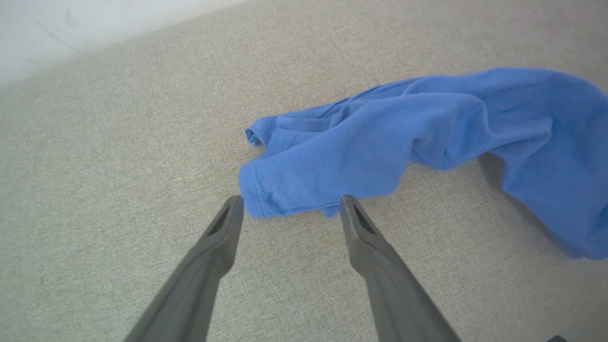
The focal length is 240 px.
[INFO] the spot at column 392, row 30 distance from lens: 0.285m.
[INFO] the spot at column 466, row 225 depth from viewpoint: 0.212m.
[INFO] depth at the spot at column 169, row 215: 0.205m.
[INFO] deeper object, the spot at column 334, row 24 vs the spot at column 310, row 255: The spot at column 334, row 24.
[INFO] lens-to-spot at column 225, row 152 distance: 0.225m.
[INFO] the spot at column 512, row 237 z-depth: 0.213m.
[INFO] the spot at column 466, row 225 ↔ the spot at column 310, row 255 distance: 0.145m.
